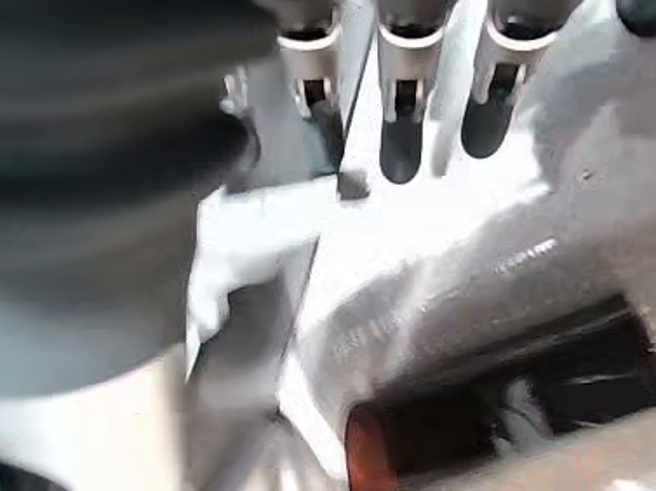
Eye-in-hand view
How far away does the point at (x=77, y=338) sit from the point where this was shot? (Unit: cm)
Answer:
About 9.5 centimetres from the camera.
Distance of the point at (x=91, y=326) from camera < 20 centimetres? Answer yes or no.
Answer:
yes
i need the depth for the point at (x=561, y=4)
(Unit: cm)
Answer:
Close to 9.2 centimetres.
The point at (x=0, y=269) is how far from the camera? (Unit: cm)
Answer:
That's 7.8 centimetres.
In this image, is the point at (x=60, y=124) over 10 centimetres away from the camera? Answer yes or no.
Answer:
no
